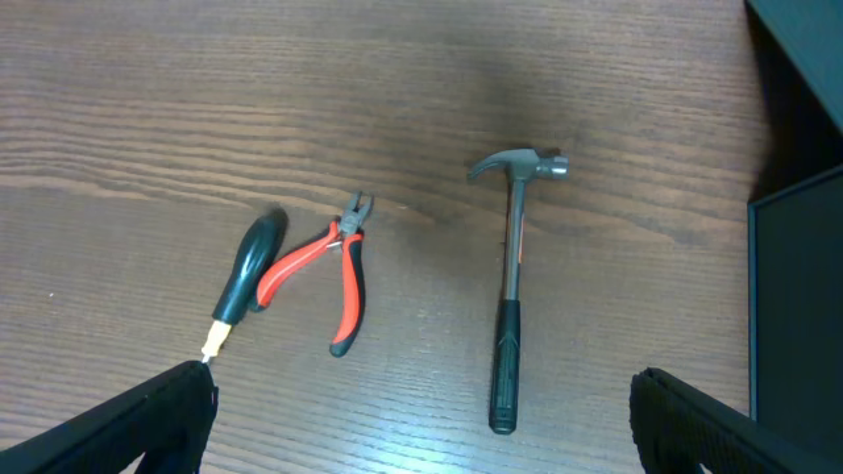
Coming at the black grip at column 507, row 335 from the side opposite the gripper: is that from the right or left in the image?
right

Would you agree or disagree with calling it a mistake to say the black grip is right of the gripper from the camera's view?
disagree

